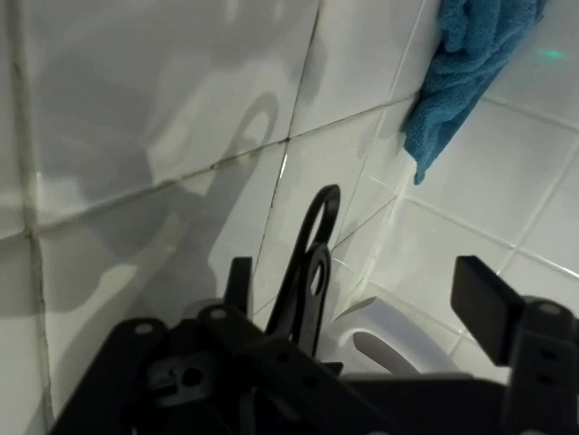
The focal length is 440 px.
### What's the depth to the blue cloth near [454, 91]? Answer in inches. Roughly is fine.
13 inches

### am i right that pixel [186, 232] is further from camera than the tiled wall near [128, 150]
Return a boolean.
True

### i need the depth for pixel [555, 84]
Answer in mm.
340 millimetres

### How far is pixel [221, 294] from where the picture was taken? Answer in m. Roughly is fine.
0.20 metres

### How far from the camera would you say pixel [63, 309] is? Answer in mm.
122 millimetres

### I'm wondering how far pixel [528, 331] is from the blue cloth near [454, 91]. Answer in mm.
253 millimetres

